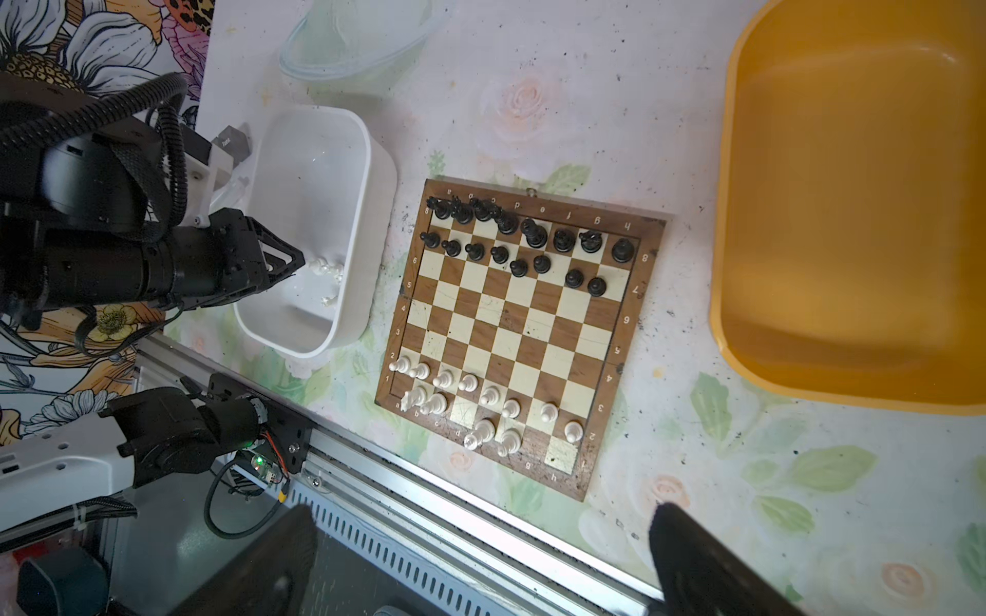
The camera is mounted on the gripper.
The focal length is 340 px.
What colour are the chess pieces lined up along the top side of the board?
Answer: Black
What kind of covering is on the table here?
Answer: The table has a pale covering printed with flowers and green leaves.
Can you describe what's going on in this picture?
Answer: A chessboard with pieces set out on it lies on a table, seen from above. A white tub with a few small white pieces inside sits to its left, and a large yellow-orange tray is on the right. Black and white robot arms reach in from the left side.
What lateral correction lines the TCP up with the yellow tray located at (853, 214)? Tell me briefly.
Answer: Probably 27.4 centimetres to the right.
In the tool frame, what's the up/down move from the current aim to the yellow tray located at (853, 214)? Tell me briefly.
Answer: Estimate: 4.3 centimetres up.
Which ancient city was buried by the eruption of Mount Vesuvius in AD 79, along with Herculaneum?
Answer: It was the Roman city of Pompeii.
